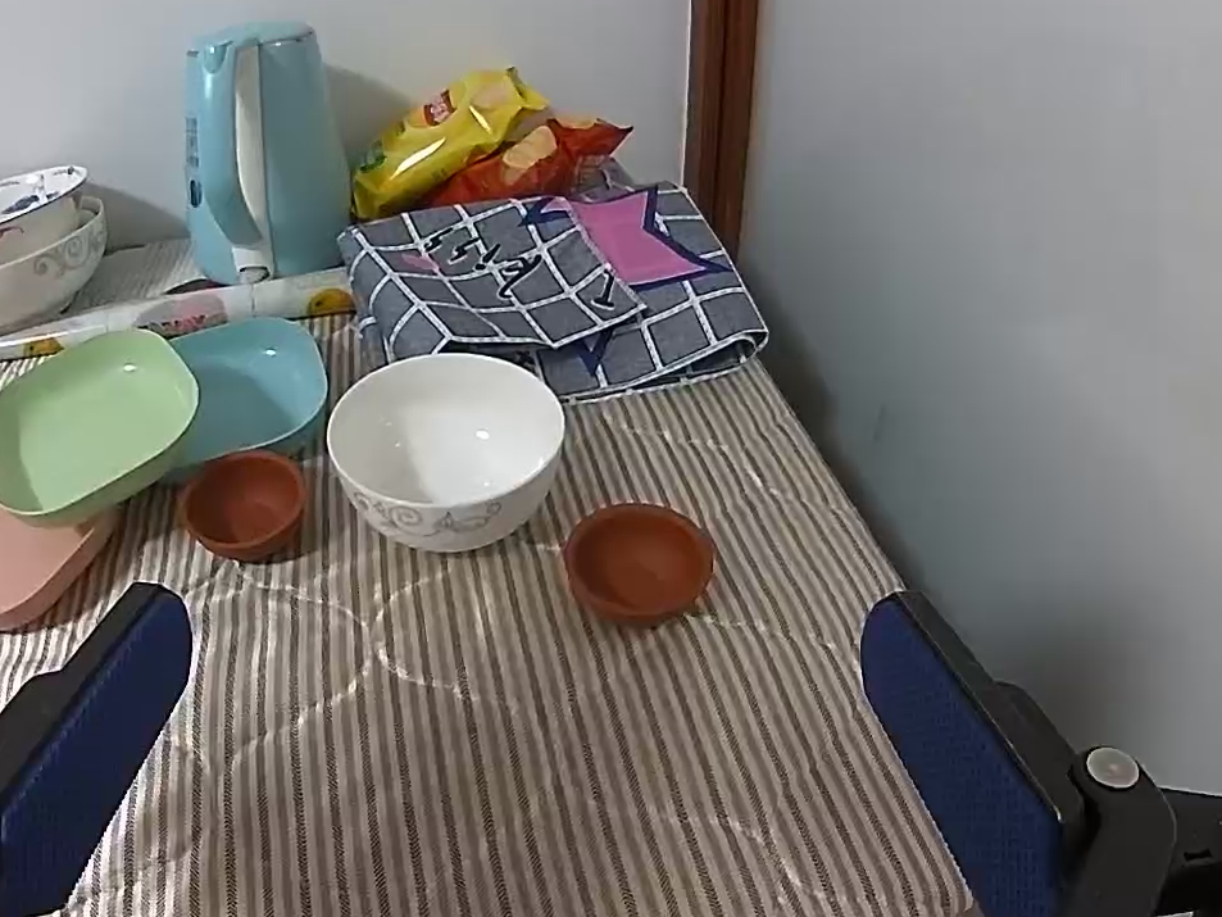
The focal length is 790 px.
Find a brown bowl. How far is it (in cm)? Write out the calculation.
Position in the image: (636, 559)
Edge pixels: (573, 531), (700, 594)
Size in the image = √((700 - 573)² + (594 - 531)²) = 142 px
Physical size ≈ 7.1 cm
Distance from the camera = focal length · physical size / size in the image = 790 · 7.1 / 142 = 39.5 cm
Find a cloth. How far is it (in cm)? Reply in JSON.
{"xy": [436, 820], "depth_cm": 28.9}
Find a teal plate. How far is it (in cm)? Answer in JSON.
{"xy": [258, 375], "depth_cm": 52.6}
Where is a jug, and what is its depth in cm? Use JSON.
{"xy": [266, 166], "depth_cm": 56.9}
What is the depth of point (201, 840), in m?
0.271
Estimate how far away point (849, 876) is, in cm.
25.8
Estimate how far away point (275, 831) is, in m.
0.280
